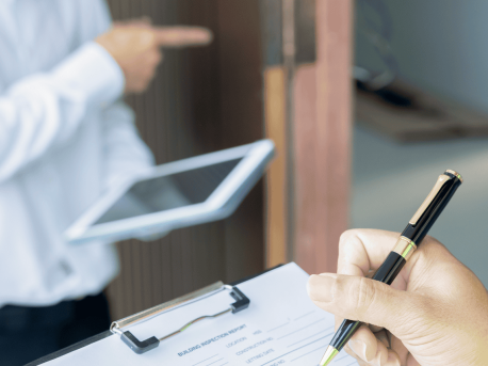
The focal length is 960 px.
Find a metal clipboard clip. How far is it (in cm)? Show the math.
Pixel: (172, 305)
Edge pixels: (120, 336), (241, 292)
Span in the image = √((241 − 120)² + (336 − 292)²) = 129 px
Real span ≈ 8.0 cm
Distance from the camera = focal length × real span / span in the image = 960 × 8.0 / 129 = 59.5 cm
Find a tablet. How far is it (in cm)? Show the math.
Pixel: (174, 195)
Edge pixels: (67, 236), (274, 153)
Span in the image = √((274 − 67)² + (236 − 153)²) = 223 px
Real span ≈ 21.1 cm
Distance from the camera = focal length × real span / span in the image = 960 × 21.1 / 223 = 90.8 cm
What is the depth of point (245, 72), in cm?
115.4
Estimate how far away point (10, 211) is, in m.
0.895
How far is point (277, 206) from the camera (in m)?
1.250
